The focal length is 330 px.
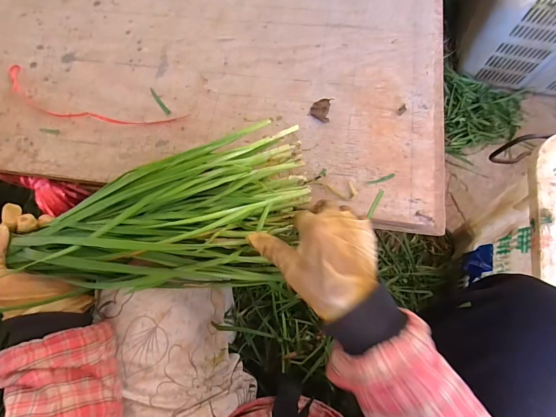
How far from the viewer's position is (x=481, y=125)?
33.78 inches

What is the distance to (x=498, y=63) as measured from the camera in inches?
33.25

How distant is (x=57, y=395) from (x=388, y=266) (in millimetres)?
617

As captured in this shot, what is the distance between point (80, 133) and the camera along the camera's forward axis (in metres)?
0.472

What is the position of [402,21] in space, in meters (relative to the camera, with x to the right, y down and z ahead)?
(0.196, -0.295, 0.520)

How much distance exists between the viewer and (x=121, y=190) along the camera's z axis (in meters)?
0.324

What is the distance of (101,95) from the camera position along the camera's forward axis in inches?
19.52

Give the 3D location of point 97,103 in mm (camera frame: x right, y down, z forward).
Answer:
(-268, -157, 489)

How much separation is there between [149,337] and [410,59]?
20.25 inches

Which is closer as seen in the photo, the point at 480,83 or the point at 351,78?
the point at 351,78

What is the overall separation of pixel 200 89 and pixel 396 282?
0.523 metres

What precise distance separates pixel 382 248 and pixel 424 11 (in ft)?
1.572

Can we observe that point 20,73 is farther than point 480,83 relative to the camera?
No

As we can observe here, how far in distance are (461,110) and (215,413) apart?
0.898m

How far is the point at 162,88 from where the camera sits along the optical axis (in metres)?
0.498

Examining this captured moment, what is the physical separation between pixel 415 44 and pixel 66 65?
1.787 feet

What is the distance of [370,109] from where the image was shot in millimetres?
468

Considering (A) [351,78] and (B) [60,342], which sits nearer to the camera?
(B) [60,342]

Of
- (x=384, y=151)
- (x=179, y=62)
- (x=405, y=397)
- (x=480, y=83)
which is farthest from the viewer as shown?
(x=480, y=83)

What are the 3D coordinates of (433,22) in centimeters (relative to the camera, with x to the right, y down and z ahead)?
(24.8, -29.5, 52.3)

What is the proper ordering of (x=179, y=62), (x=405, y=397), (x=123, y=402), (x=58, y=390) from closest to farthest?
1. (x=405, y=397)
2. (x=58, y=390)
3. (x=123, y=402)
4. (x=179, y=62)

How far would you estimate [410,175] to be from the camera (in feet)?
1.417

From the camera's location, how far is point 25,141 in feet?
1.553
